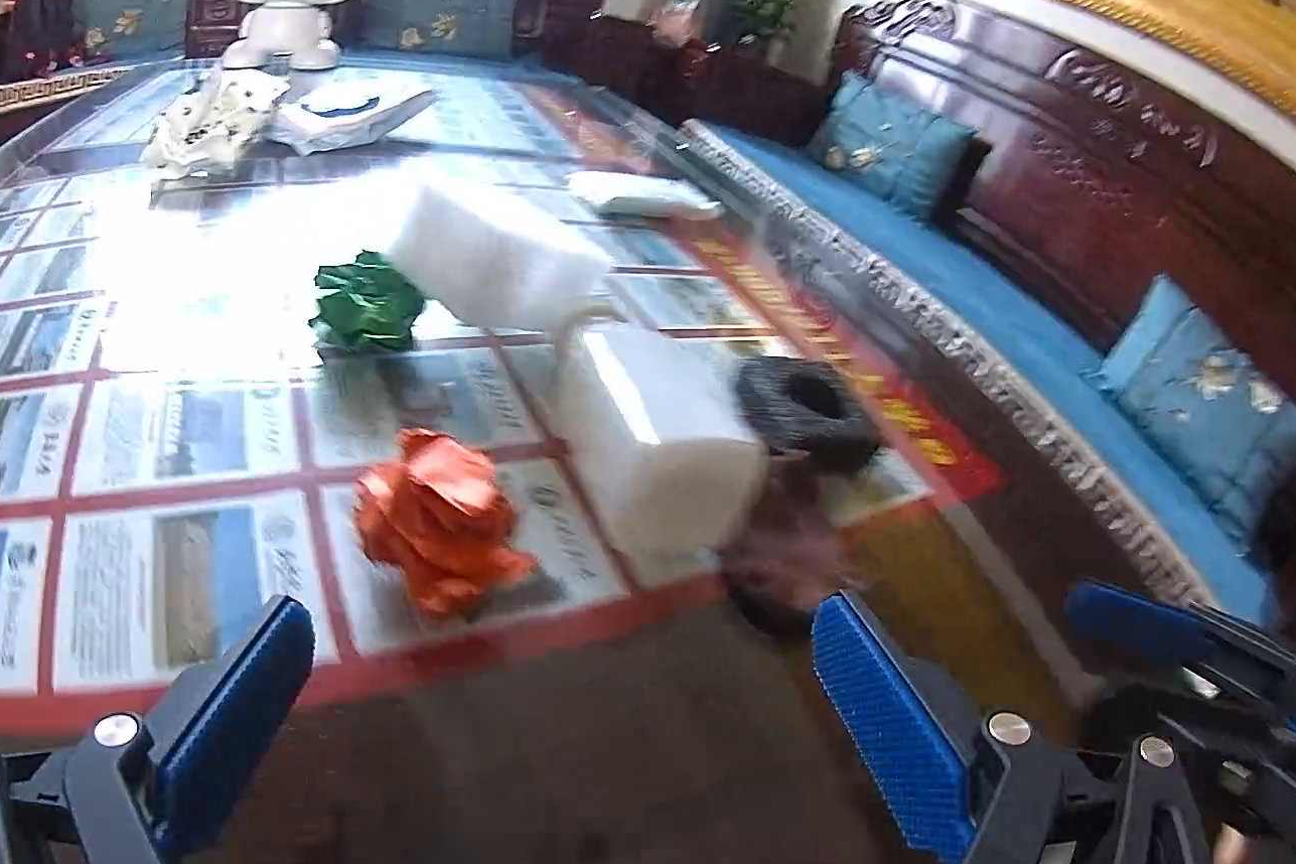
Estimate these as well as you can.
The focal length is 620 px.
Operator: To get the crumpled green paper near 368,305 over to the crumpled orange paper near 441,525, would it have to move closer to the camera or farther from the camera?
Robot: closer
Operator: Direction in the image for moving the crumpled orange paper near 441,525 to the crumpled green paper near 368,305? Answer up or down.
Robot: up
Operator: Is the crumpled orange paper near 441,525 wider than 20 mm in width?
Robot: yes
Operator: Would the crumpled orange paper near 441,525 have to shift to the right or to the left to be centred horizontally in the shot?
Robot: right
